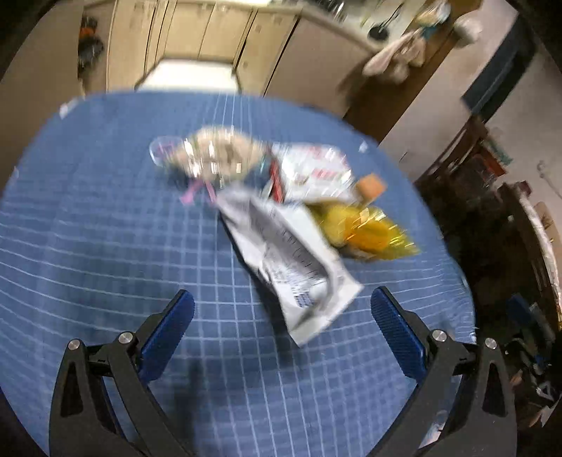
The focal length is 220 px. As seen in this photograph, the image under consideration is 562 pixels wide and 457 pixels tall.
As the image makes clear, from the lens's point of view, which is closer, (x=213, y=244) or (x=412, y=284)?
(x=213, y=244)

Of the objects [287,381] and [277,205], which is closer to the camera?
[287,381]

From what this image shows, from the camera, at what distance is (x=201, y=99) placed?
0.266m

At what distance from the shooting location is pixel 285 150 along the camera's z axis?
215 millimetres

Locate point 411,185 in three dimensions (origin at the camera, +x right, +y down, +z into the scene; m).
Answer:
(0.355, -0.131, 0.507)

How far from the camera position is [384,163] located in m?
0.514

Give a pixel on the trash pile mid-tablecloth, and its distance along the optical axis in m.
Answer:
(284, 258), 0.156 m

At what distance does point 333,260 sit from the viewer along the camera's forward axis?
0.477ft

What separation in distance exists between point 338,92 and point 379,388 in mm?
1258

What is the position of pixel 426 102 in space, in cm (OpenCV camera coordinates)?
(73.8, -66.5, 76.5)

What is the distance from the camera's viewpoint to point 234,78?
5.287 ft

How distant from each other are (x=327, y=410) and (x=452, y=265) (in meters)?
0.489

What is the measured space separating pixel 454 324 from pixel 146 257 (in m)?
0.384

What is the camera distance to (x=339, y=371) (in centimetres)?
14.0

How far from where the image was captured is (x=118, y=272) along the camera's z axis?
4.58 inches

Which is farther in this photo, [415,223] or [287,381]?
[415,223]

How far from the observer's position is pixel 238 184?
0.194 m

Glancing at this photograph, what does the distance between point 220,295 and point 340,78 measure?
119.4cm
